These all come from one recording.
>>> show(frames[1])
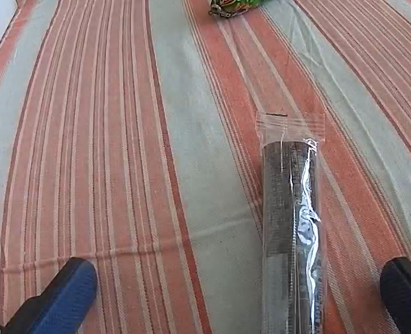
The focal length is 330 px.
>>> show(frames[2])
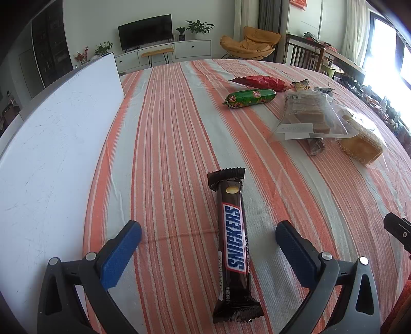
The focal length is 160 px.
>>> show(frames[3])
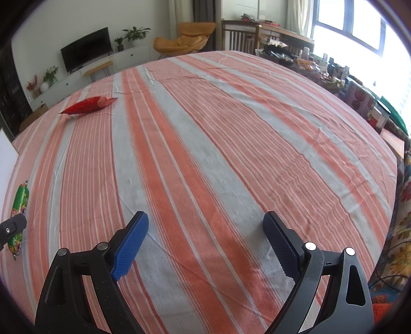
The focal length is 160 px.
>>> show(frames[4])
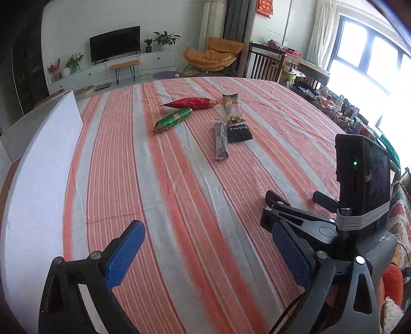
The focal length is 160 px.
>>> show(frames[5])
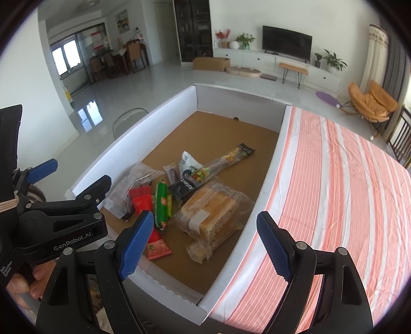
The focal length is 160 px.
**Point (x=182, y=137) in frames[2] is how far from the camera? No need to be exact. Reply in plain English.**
Looking through the camera, point (x=182, y=137) in frames[2] is about 172 mm away.

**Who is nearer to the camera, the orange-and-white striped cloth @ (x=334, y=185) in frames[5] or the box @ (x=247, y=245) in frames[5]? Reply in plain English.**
Depth-wise, of the orange-and-white striped cloth @ (x=334, y=185) in frames[5] and the box @ (x=247, y=245) in frames[5], the nearer is the box.

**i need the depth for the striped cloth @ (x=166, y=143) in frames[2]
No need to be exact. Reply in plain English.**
The striped cloth @ (x=166, y=143) in frames[2] appears at a camera distance of 166 mm.

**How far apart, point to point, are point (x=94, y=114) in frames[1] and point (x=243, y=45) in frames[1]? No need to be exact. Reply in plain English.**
Taking depth into account, point (x=94, y=114) in frames[1] and point (x=243, y=45) in frames[1] are 95 mm apart.

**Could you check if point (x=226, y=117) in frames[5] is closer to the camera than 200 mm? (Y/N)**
N

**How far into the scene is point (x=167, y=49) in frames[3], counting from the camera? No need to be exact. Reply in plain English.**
The z-distance from the camera to point (x=167, y=49) in frames[3] is 1408 mm.

